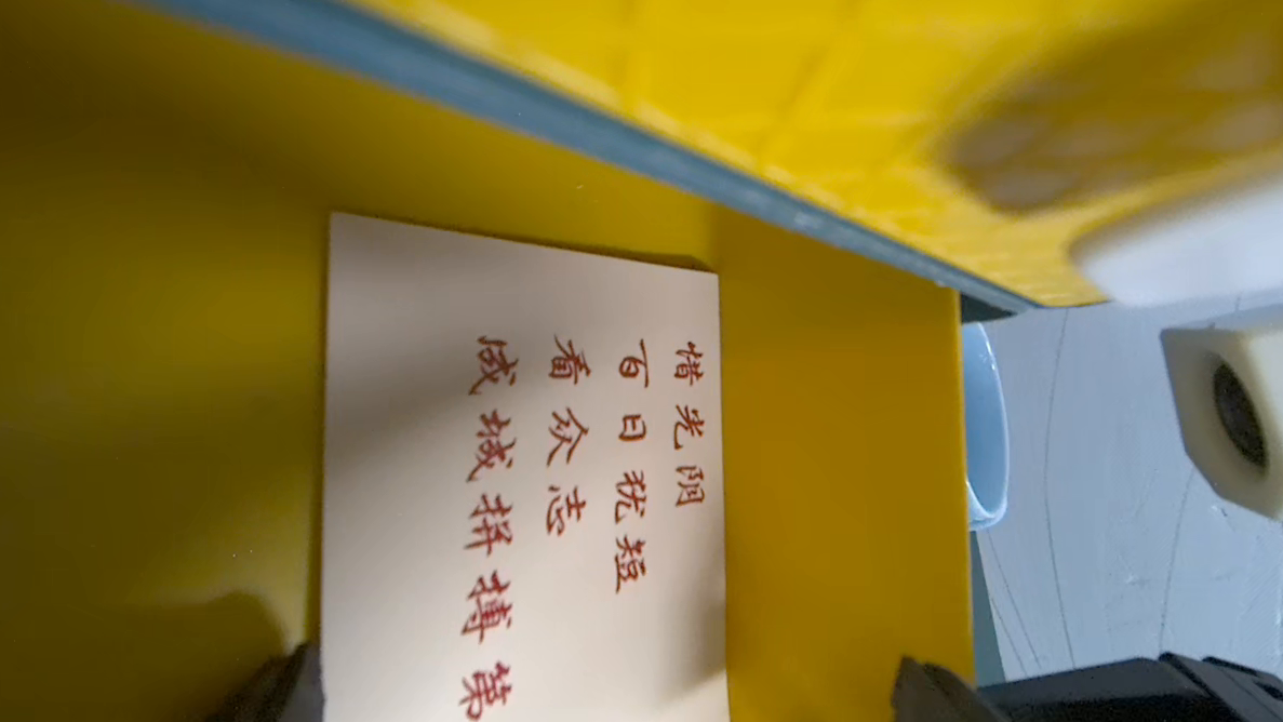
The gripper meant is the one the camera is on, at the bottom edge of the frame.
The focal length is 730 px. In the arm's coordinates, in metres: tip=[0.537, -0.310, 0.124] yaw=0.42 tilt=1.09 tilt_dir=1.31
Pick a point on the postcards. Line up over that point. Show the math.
Postcards: pixel (529, 502)
Where the gripper would land: (470, 684)
Gap right in the picture ≈ 0.007 m
Gap up in the picture ≈ 0.025 m
Picture right, in the arm's axes = (cos(yaw), sin(yaw)) = (cos(0.42), sin(0.42)) = (0.913, 0.408)
Picture up, in the arm's axes = (-sin(yaw), cos(yaw)) = (-0.408, 0.913)
Move = gap right * picture right + gap up * picture up = 0.007 * (0.913, 0.408) + 0.025 * (-0.408, 0.913) = (-0.004, 0.026) m
Target = tip + move = (0.537, -0.310) + (-0.004, 0.026) = (0.533, -0.284) m
Length of the move = sqrt((-0.004)^2 + 0.026^2) = 0.026 m
Already lined up (within 0.02 m)? 0.026 >= 0.02, so no
